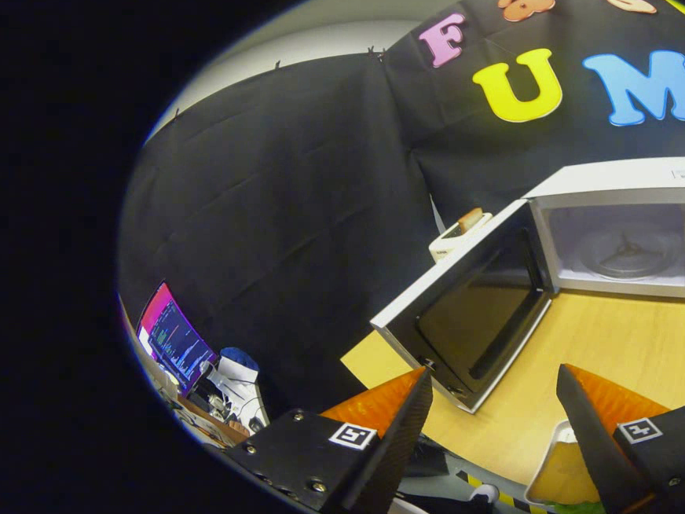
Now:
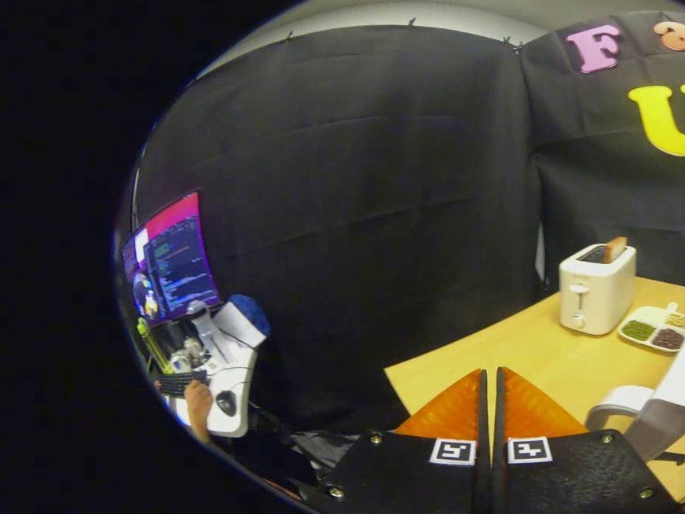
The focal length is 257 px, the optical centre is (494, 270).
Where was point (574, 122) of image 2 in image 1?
[434, 115]
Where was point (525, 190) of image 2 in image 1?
[410, 184]
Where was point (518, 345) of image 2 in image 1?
hidden
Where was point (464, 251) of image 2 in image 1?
[375, 251]
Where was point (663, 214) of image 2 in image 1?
[526, 174]
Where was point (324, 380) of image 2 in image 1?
[315, 388]
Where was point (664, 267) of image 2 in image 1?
hidden
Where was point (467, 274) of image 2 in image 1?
[385, 268]
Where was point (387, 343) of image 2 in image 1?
[346, 340]
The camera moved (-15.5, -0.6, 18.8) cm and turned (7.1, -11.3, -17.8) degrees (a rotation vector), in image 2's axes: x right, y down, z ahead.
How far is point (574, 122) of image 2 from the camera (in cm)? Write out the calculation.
Same point in image 1: (434, 115)
Lens distortion: too large to triangulate
Depth ≈ 80.7 cm
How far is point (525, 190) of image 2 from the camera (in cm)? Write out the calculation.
Same point in image 1: (410, 184)
Lens distortion: too large to triangulate
Depth ≈ 97.3 cm
